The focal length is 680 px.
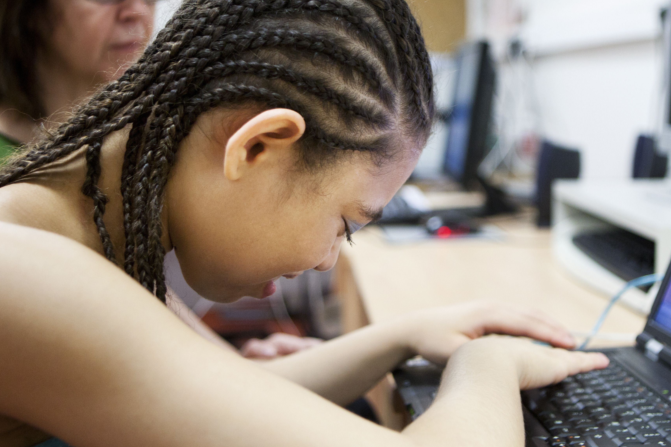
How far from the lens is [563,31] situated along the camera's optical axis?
2.28m

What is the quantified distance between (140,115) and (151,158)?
0.04 meters

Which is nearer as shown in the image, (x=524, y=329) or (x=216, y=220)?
(x=216, y=220)

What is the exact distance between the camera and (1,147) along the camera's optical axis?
105 cm

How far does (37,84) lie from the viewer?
1218mm

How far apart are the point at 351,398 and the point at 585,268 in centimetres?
57

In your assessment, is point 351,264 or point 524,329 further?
point 351,264

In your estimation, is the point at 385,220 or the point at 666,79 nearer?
the point at 666,79

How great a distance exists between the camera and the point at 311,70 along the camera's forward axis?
0.56 metres

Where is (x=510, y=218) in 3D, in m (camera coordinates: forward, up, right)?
(1.81, 0.01, 0.47)

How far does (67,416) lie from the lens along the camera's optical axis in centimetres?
47

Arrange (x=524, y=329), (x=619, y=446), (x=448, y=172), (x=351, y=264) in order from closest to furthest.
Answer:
1. (x=619, y=446)
2. (x=524, y=329)
3. (x=351, y=264)
4. (x=448, y=172)

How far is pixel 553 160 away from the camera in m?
1.67

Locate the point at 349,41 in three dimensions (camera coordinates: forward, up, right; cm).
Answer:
(56, 15, 1)

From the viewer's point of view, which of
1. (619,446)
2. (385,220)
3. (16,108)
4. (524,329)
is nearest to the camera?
(619,446)

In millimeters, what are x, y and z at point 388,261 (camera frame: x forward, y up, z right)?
(1381, -76, 108)

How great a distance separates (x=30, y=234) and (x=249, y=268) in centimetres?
20

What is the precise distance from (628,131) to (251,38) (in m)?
1.64

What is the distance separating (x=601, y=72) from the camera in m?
2.07

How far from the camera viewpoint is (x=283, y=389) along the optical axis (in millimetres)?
479

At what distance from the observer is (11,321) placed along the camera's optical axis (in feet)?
1.50

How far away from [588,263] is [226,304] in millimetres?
1205

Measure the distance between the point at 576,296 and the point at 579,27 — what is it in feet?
4.36
